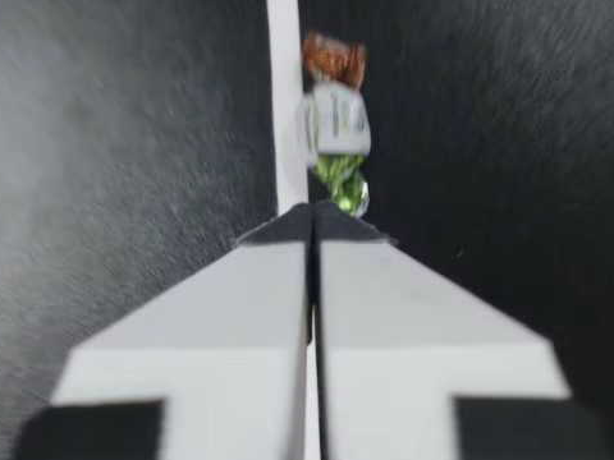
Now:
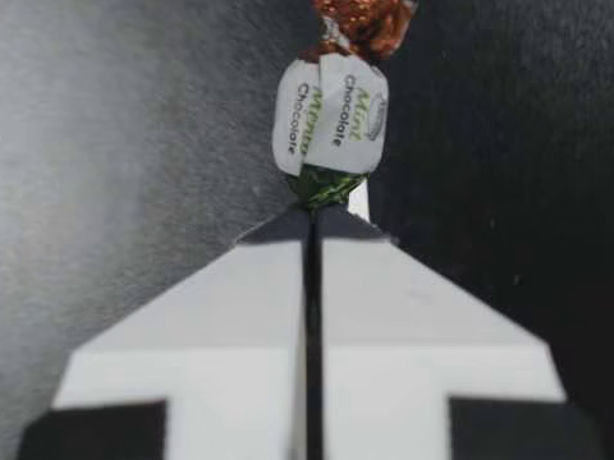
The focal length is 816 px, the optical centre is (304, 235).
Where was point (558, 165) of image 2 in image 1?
[538, 186]
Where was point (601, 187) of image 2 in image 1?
[590, 212]
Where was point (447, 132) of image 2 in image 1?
[408, 146]
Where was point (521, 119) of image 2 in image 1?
[494, 132]
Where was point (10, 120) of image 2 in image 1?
out of view
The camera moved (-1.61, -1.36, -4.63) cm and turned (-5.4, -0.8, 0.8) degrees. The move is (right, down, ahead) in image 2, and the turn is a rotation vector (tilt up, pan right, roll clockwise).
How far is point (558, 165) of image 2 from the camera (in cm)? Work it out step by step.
Same point in image 1: (538, 186)
Lens distortion: small
Without the rotation = (538, 186) rotated by (5.4, 0.8, -0.8) degrees = (552, 104)
Shift in y = 104 - 165 = -61 px
Pixels from centre = 104 - 235 = -131 px
Depth = (focal length × move down - pixels from centre × move ahead) / shift = (816 × (-1.36) - (-131) × (-4.63)) / (-61) = (-1109.76 - 606.53) / (-61) = -1716.29 / (-61) = 28.1 cm
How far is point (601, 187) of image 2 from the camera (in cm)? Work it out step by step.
Same point in image 1: (590, 212)
Lens distortion: small
Without the rotation = (590, 212) rotated by (5.4, 0.8, -0.8) degrees = (604, 130)
Shift in y = 130 - 187 = -57 px
Pixels from centre = 130 - 235 = -105 px
Depth = (focal length × move down - pixels from centre × move ahead) / shift = (816 × (-1.36) - (-105) × (-4.63)) / (-57) = (-1109.76 - 486.15) / (-57) = -1595.91 / (-57) = 28.0 cm
